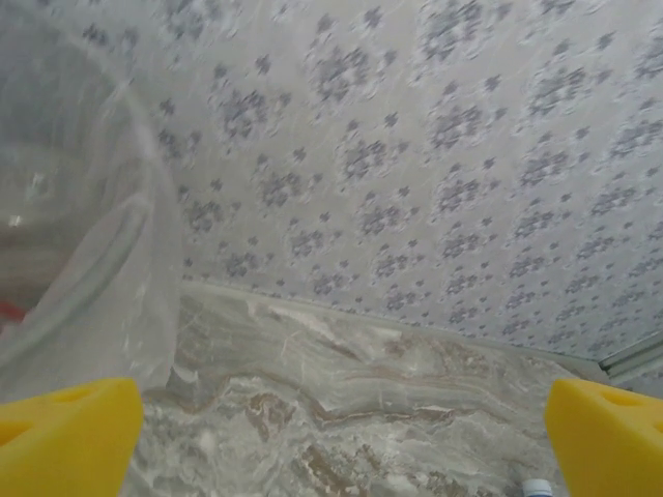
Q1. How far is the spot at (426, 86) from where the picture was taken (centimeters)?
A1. It's 33.1 cm away.

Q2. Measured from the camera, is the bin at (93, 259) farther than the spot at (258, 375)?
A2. no

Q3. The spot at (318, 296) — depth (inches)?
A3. It's roughly 21.7 in from the lens.

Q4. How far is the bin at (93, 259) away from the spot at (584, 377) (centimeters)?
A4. I get 84.1 cm.

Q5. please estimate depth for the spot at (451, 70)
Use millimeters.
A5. Roughly 323 mm.

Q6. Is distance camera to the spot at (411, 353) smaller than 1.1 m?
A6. yes

